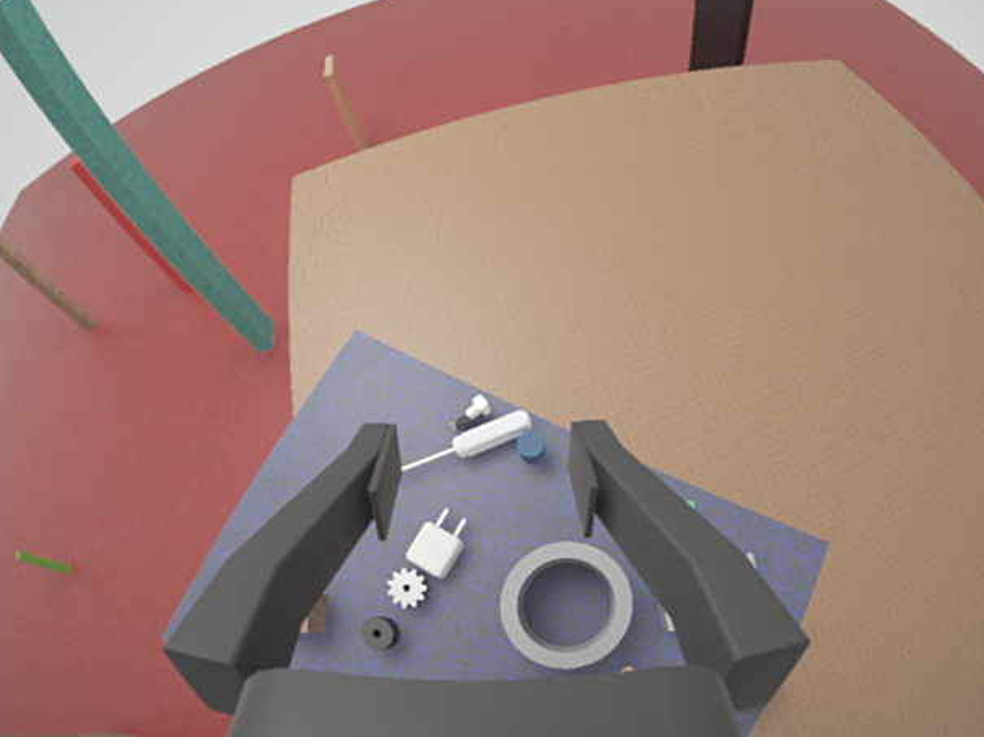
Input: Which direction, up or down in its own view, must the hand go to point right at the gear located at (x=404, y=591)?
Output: down
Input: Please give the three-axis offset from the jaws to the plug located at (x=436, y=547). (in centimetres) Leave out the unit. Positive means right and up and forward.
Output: -4.7, -21.9, +17.4
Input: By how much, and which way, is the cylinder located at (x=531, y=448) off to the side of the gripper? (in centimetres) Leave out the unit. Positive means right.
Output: +3.7
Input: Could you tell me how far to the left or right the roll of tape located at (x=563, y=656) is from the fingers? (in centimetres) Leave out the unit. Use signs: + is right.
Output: +5.3
